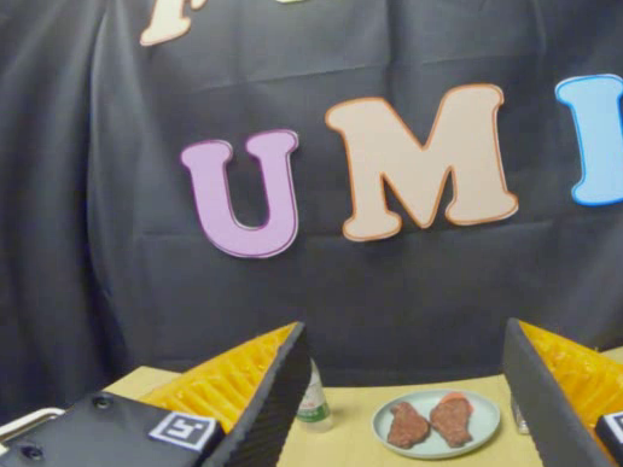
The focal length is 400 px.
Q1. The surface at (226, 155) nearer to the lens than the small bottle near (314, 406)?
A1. no

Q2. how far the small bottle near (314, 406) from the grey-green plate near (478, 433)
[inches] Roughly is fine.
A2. 10 inches

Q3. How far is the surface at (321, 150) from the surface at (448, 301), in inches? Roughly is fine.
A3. 17 inches

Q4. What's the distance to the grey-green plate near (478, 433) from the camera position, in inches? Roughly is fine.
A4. 20 inches

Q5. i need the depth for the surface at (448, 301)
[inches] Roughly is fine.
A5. 30 inches

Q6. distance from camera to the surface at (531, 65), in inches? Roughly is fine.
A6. 24 inches

